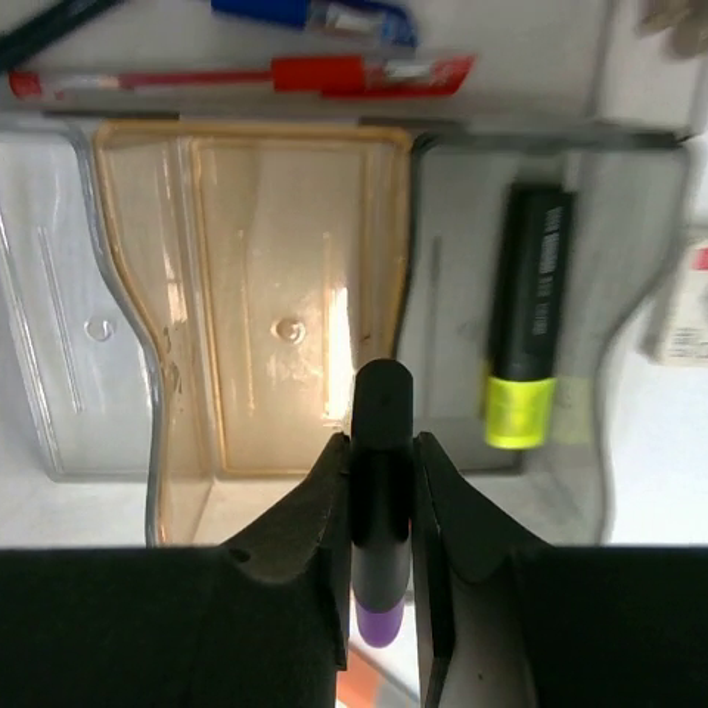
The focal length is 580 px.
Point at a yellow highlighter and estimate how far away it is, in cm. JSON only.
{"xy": [537, 224], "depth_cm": 21.1}
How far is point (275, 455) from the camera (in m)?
0.259
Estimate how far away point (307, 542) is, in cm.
8.1
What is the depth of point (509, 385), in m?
0.234
